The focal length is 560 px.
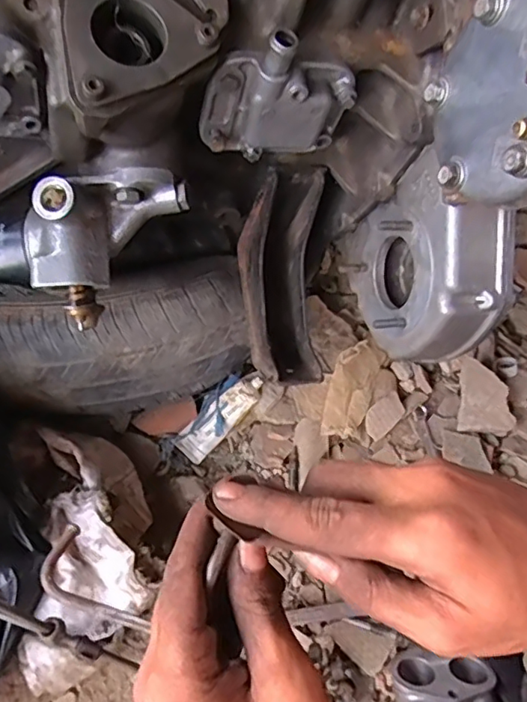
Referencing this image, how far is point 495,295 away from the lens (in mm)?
447

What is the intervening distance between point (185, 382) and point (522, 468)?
436 millimetres

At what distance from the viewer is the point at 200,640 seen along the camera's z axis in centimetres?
21.5

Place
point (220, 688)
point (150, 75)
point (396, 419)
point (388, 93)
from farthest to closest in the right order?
1. point (396, 419)
2. point (388, 93)
3. point (150, 75)
4. point (220, 688)

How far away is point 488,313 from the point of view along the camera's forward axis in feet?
1.489

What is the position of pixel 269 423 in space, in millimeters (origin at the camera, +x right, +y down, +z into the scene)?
(8, 92, 702)

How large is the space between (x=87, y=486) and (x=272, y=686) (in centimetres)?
42.0

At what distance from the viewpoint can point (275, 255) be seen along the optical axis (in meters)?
0.646

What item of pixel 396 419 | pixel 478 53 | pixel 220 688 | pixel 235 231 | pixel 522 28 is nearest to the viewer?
pixel 220 688

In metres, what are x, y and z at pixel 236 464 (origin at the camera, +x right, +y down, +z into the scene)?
(-0.034, 0.140, 0.691)

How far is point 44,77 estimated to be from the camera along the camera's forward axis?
1.228 feet

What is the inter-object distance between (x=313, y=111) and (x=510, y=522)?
32.2 cm

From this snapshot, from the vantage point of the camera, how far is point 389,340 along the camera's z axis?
1.728 ft

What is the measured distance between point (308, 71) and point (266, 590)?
1.167 feet

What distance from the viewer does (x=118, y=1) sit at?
0.352m

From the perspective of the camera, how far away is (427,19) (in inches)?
15.81

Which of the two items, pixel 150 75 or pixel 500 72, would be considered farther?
pixel 150 75

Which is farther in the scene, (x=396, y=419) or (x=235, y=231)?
(x=396, y=419)

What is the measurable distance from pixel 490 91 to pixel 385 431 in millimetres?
479

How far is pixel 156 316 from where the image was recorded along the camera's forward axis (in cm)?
57.9

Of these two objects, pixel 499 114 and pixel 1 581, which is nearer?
pixel 499 114

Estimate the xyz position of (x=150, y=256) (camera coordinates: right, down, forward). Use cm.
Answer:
(-13.0, -10.9, 64.2)

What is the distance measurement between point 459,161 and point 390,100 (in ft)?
0.504
